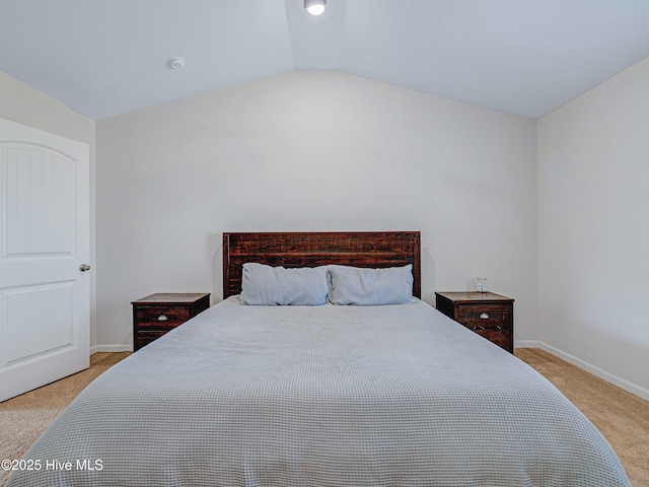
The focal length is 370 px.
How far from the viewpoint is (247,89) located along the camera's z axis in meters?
3.62

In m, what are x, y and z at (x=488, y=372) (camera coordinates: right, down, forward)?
(0.63, 0.49, 1.42)

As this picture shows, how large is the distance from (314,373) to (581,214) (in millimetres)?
2864

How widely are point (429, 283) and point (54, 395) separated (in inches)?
126

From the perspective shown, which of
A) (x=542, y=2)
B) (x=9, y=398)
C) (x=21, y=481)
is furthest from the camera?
(x=9, y=398)

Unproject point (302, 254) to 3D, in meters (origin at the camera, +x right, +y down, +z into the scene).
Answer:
(-0.20, 0.10, 3.46)

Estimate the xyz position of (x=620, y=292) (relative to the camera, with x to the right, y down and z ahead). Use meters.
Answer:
(2.16, 0.36, 2.71)

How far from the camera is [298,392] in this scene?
127 cm

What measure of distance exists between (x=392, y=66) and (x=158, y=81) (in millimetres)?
2038

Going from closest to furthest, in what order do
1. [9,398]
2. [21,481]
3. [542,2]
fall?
[21,481] → [542,2] → [9,398]

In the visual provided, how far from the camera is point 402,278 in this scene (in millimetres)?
3082

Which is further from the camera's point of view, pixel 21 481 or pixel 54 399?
pixel 54 399

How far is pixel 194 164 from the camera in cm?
360

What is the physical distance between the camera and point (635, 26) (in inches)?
86.2

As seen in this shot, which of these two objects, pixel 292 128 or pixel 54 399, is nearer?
pixel 54 399

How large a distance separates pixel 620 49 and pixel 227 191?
319cm

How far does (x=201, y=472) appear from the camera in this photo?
113 cm

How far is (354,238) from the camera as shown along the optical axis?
3.48 meters

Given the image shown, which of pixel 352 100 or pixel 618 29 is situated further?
pixel 352 100

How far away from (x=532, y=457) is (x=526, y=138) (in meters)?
3.33

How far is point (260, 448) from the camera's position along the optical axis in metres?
1.16

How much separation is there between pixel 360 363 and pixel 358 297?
1.42 m

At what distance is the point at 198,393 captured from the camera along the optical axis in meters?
1.28
